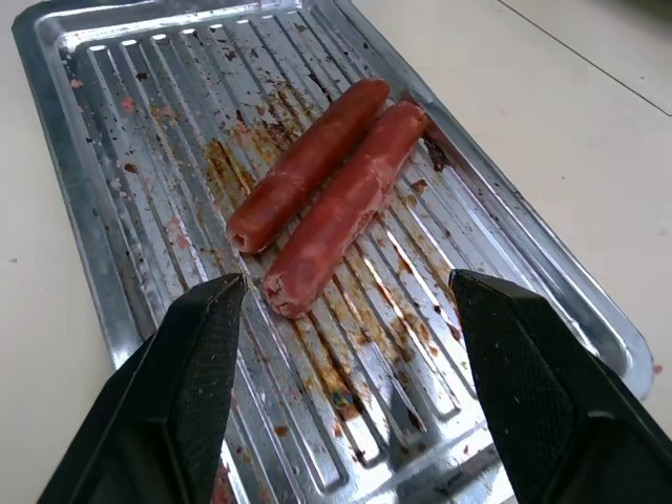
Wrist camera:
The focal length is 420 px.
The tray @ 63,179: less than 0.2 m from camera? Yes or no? Yes.
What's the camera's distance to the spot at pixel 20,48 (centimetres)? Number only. 15.5
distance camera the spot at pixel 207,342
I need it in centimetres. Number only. 7.2
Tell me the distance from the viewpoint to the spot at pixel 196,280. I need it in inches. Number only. 4.9
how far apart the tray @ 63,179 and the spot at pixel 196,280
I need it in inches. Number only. 2.2
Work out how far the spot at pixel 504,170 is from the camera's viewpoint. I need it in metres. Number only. 0.166
